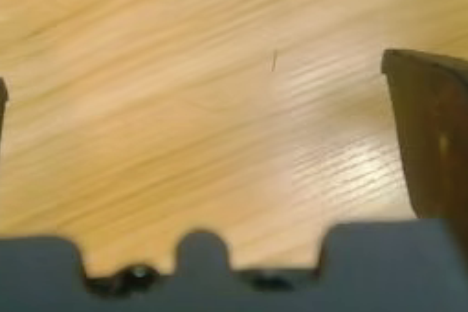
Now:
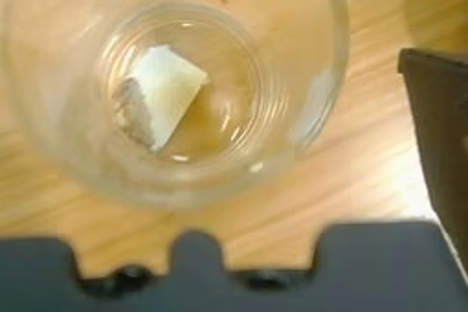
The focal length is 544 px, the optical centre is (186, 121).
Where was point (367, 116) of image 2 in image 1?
out of view
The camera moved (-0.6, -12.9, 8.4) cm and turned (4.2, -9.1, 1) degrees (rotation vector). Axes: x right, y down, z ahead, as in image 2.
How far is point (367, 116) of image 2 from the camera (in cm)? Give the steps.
In image 1: out of view, so can't triangulate
Estimated depth ≈ 19.1 cm
